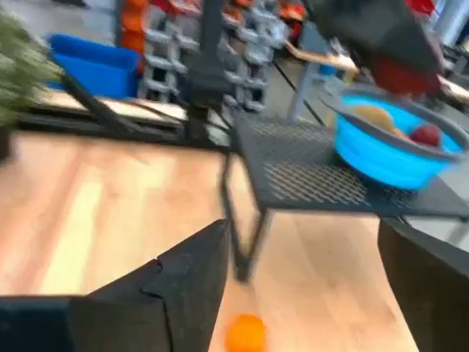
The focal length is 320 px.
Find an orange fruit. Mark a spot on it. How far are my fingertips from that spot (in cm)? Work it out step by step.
Where the fingertips would meet: pixel (302, 231), depth ≈ 10.9 cm
Orange fruit: pixel (252, 335), depth ≈ 32.0 cm
Ahead = object depth - fingertip depth = 32.0 - 10.9 = 21.1 cm
Right of the fingertips ≈ -3.0 cm
Down from the fingertips ≈ 14.2 cm
Total distance = √(ahead² + right² + down²) = √(21.1² + (-3.0)² + 14.2²) = 25.6 cm
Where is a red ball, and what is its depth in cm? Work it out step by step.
Position in the image: (426, 134)
Opposite edges: (414, 131), (440, 137)
Span in pixels = √((440 - 414)² + (137 - 131)²) = 27 px
True span ≈ 3.5 cm
Distance = focal length × true span / span in pixels = 320 × 3.5 / 27 = 41.5 cm
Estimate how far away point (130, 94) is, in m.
2.059
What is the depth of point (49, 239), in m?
0.373
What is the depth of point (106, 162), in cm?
51.8
